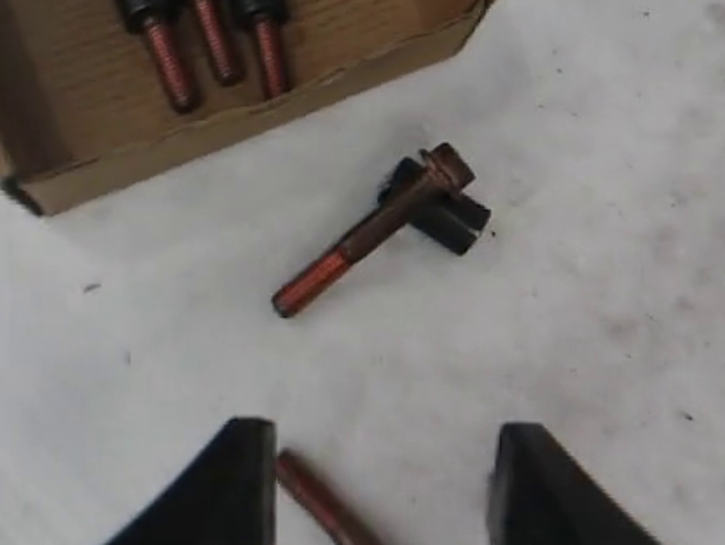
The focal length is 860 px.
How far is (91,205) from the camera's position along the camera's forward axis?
273 millimetres

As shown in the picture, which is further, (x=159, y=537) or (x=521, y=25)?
(x=521, y=25)

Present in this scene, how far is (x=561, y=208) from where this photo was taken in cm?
28.8

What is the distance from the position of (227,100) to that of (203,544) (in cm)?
21.5

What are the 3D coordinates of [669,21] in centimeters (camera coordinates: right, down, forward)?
(10.9, -8.9, 30.4)

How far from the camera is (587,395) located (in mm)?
278

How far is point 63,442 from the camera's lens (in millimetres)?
261

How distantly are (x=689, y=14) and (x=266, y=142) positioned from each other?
15.7cm

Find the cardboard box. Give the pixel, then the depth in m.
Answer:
(255, 128), 0.266 m

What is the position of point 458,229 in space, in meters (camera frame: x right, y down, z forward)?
(0.030, -0.013, 0.267)

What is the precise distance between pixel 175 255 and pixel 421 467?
0.102 meters

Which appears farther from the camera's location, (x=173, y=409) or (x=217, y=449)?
(x=173, y=409)

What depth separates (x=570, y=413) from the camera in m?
0.276

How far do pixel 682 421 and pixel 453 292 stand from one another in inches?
3.33

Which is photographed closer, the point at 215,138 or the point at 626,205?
the point at 215,138

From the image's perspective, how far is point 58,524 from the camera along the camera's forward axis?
25.7 centimetres

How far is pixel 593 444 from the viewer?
27.5 centimetres

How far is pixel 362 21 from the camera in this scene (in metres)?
0.291

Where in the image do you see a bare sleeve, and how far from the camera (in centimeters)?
[448, 213], 26.6 centimeters
